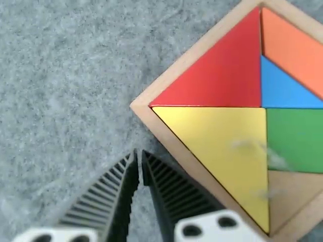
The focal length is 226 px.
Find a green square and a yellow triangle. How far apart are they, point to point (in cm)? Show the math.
Green square: at (295, 136), depth ≈ 12.4 cm
Yellow triangle: at (222, 146), depth ≈ 13.2 cm
Gap in the image plane ≈ 3.8 cm
Depth gap = 13.2 − 12.4 = 0.8 cm
Total distance = √(gap in the image plane² + depth gap²) = √(3.8² + 0.8²) = 3.9 cm
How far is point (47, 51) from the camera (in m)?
0.17
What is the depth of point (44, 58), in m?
0.17
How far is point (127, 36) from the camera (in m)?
0.16
